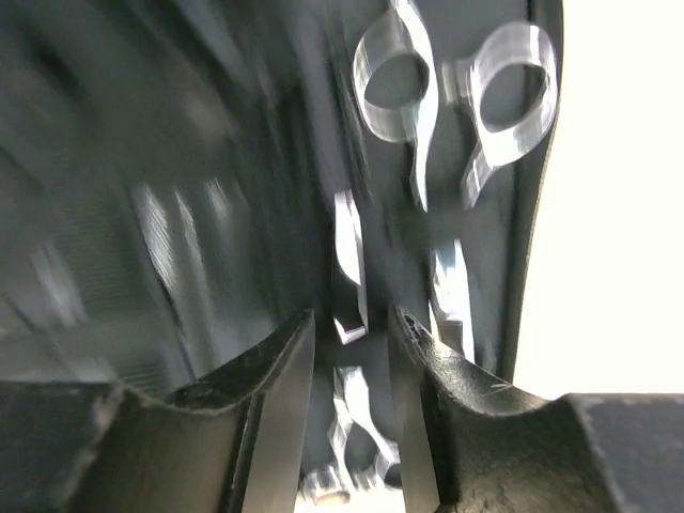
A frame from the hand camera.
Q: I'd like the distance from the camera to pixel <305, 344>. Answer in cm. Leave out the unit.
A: 13.4
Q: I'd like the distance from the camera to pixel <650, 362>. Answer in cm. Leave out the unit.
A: 19.1
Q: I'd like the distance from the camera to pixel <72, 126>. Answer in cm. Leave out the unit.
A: 11.5
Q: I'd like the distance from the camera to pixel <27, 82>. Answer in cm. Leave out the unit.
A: 11.0
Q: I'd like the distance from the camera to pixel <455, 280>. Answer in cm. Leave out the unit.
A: 14.5
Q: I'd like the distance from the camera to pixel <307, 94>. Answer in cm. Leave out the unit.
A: 11.4
